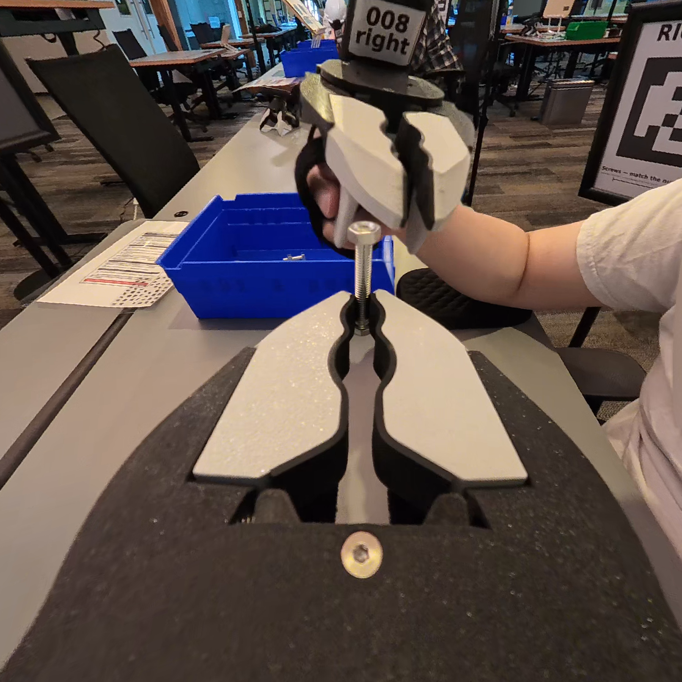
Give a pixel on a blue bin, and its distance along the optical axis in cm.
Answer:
[267,274], 42.3 cm

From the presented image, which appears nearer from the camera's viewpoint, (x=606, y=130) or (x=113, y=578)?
(x=113, y=578)

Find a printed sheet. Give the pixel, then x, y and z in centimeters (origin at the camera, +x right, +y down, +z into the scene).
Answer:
[122, 270], at (-37.7, -12.9, 62.0)

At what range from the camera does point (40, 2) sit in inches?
66.75

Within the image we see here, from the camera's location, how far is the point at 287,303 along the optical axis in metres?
0.463

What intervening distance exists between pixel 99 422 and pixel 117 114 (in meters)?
1.098

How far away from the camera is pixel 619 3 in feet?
13.166

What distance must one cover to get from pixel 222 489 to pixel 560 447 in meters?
0.067

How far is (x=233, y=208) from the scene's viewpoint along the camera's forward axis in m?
0.582

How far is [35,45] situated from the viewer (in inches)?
168.53

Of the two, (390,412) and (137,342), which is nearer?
(390,412)

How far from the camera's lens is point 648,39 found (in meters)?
0.469

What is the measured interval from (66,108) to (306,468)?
4.116ft

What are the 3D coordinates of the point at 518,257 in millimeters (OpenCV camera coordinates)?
(210, -99, 377)

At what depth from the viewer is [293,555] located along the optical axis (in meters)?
0.052

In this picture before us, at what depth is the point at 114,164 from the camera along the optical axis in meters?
1.008

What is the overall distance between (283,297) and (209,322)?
0.124 meters

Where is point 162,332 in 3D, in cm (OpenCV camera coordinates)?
(-24.3, -1.5, 49.4)

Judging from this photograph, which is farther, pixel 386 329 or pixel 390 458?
pixel 386 329
